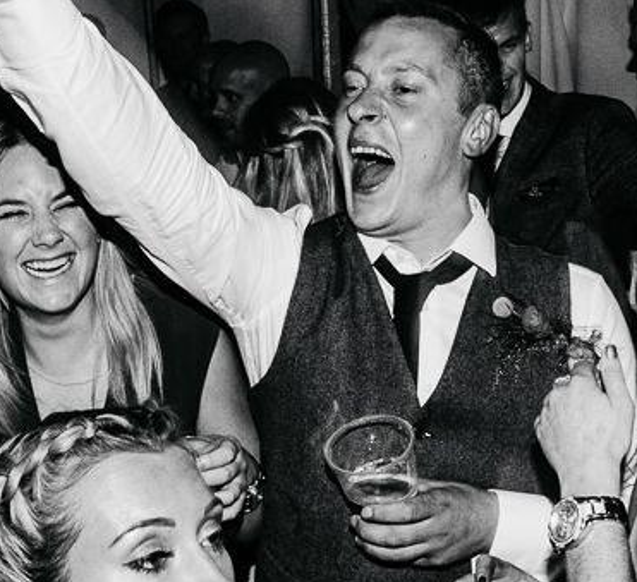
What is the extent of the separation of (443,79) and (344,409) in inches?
25.8

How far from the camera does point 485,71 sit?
2310mm

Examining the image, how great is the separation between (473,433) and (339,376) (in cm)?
26

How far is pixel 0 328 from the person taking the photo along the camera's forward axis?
238cm

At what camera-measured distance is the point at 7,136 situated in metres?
2.32

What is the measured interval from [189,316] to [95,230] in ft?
0.96

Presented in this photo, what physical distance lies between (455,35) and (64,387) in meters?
1.06

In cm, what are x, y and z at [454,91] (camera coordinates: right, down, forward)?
(26, -38, 223)

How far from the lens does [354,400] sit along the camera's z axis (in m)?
2.09

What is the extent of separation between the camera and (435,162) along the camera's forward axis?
2.20m

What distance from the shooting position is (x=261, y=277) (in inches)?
82.6

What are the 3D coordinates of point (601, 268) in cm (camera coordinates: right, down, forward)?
(70, -6, 290)

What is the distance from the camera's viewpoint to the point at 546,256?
88.6 inches

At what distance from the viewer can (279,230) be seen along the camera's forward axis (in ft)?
7.13

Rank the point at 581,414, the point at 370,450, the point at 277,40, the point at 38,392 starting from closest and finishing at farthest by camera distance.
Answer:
the point at 581,414
the point at 370,450
the point at 38,392
the point at 277,40

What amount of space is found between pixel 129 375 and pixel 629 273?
1748 millimetres

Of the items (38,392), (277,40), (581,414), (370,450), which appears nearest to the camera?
(581,414)

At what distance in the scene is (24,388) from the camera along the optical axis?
2.36 metres

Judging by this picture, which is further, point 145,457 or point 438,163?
point 438,163

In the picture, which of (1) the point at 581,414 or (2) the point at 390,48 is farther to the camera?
(2) the point at 390,48

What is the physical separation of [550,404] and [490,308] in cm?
52

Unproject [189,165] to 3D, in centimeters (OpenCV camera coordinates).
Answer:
(-21, -21, 194)

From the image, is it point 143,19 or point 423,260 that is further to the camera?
point 143,19
